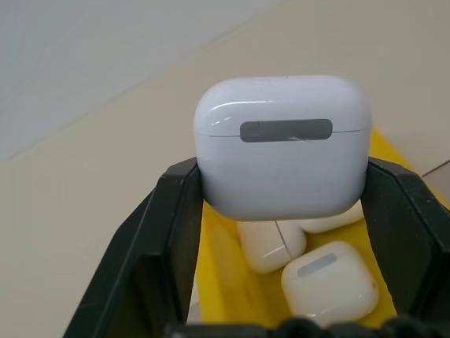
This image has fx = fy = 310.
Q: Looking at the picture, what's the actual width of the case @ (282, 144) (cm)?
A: I'd estimate 4.7cm.
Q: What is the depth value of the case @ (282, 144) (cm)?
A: Its depth is about 8.3cm.
